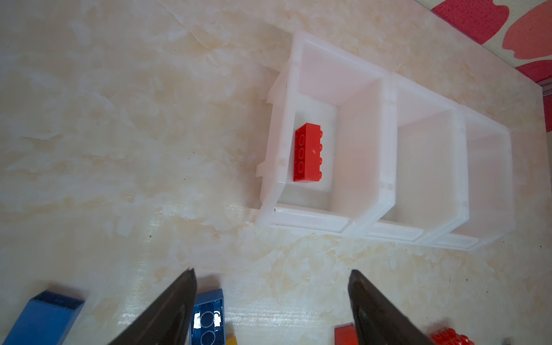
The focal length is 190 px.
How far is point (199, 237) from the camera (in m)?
0.208
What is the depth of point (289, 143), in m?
0.168
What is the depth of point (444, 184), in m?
0.248
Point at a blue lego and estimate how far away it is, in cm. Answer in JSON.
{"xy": [208, 333], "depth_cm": 18.0}
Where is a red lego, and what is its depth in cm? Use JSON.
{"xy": [307, 161], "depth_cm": 22.3}
